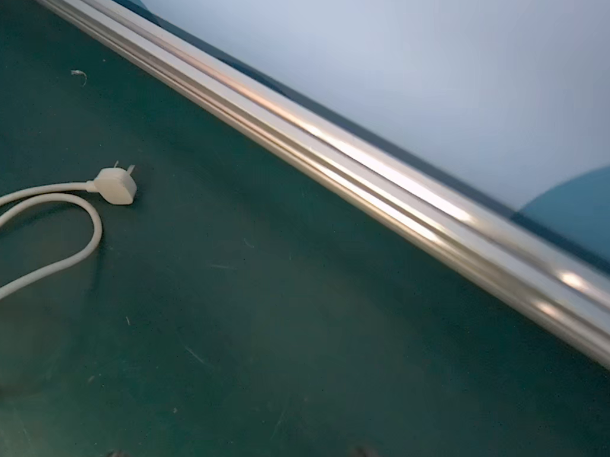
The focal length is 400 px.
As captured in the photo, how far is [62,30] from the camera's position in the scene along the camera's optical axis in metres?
0.530

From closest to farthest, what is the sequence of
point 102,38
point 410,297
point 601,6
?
point 601,6
point 410,297
point 102,38

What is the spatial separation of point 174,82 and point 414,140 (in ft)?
0.727

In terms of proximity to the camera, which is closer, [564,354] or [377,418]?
[377,418]

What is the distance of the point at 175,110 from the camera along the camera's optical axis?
0.455 m

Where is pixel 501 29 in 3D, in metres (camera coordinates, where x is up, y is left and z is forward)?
(0.102, -0.105, 0.254)

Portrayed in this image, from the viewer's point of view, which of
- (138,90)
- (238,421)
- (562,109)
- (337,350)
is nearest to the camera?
(562,109)

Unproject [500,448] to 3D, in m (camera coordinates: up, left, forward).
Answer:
(-0.143, -0.130, 0.296)

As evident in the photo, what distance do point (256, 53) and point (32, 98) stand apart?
1.015ft

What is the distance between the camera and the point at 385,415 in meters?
0.302

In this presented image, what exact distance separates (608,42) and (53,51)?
22.92 inches

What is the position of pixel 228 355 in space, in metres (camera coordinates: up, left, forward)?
(-0.098, 0.064, 0.316)

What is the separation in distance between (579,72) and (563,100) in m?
0.017

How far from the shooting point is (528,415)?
30.9 cm

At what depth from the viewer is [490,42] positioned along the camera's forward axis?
0.856ft

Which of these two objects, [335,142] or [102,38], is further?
[102,38]

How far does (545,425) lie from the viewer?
0.307 m

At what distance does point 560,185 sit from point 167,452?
31.7 centimetres

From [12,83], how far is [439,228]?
21.22 inches

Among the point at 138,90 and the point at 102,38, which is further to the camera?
the point at 138,90

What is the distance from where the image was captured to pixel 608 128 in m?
0.252

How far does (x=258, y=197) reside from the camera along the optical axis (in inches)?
15.62

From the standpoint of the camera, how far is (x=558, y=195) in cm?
29.5
